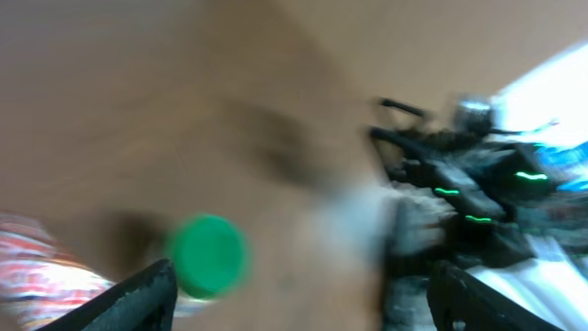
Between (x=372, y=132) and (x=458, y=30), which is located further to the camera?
(x=458, y=30)

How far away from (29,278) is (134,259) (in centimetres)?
7.6

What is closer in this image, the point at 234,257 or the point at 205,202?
the point at 234,257

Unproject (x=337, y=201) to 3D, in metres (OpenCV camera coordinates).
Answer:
(0.076, 0.062, 0.553)

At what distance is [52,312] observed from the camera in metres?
0.24

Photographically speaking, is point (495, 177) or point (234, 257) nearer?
point (234, 257)

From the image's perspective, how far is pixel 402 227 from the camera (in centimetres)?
60.0

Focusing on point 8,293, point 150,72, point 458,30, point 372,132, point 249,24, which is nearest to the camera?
point 8,293

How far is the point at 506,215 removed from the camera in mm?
394

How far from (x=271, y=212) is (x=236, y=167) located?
0.260 feet

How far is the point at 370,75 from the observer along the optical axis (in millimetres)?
901

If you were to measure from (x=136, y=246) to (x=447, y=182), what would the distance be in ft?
1.17

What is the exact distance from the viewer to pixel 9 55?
329 millimetres

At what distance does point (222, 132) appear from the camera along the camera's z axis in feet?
1.52

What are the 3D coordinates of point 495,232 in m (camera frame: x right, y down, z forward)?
(0.260, 0.086, 0.401)

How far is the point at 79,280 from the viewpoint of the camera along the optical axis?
0.26 meters

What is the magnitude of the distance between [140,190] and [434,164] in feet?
1.08

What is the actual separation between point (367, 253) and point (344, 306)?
118 mm

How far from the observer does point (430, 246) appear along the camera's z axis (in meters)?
0.49

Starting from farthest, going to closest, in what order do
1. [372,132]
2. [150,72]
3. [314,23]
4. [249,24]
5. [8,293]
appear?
[314,23], [249,24], [150,72], [372,132], [8,293]

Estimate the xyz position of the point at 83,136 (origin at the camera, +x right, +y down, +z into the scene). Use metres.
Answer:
(-0.220, -0.030, 0.331)

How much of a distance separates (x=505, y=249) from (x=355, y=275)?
0.669 ft

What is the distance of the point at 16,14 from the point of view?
36.1cm
